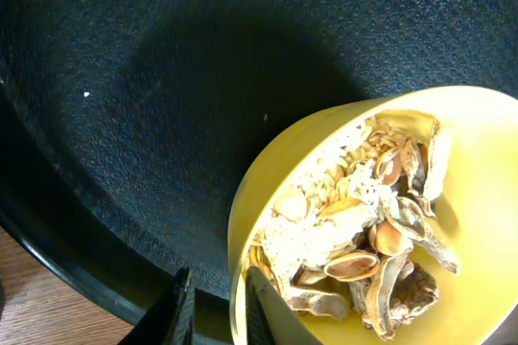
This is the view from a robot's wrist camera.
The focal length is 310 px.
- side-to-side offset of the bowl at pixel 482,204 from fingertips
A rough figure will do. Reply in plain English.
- I need to move sideways to line up with the bowl at pixel 482,204, and the move is 10 centimeters to the right.
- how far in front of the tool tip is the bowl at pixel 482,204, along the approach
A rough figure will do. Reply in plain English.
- The fingertips would draw level with the bowl at pixel 482,204 after a forward move of 3 centimeters.
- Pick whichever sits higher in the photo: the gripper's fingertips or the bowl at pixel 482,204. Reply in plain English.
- In the photo, the bowl at pixel 482,204 appears higher than the gripper's fingertips.
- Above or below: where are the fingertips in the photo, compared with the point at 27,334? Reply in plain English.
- In the photo, the fingertips are above the point at 27,334.
